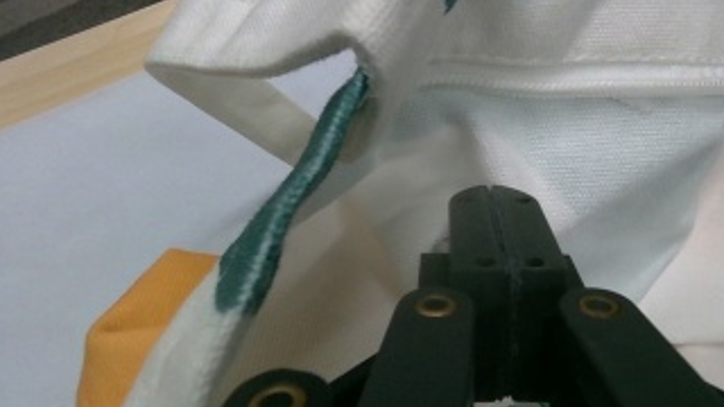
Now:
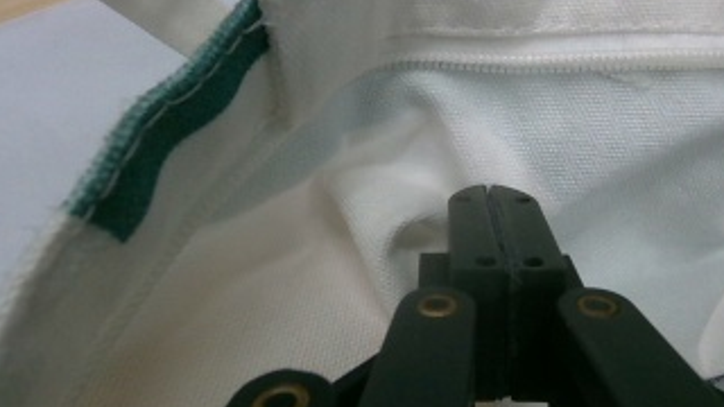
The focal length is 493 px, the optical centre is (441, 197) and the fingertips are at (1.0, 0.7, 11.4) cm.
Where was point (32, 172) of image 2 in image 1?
[102, 218]
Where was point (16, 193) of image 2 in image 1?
[90, 234]
